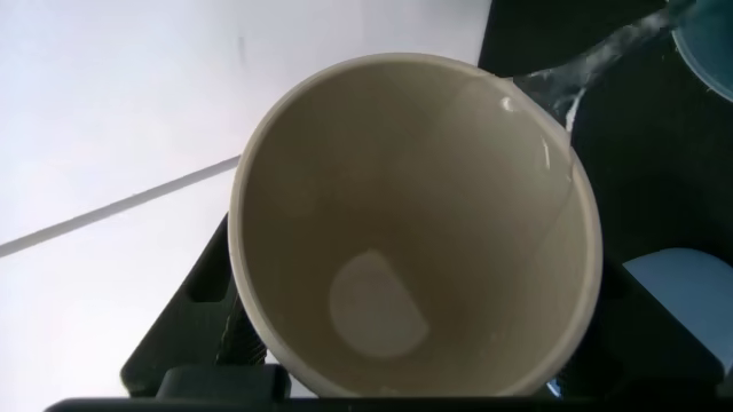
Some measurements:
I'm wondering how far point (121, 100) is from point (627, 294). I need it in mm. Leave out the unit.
272
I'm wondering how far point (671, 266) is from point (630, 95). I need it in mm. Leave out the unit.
100
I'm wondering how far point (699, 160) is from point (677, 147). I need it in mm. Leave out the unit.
12
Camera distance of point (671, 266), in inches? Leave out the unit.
8.2
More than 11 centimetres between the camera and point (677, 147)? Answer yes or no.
Yes.
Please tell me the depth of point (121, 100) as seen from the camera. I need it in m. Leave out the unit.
0.232
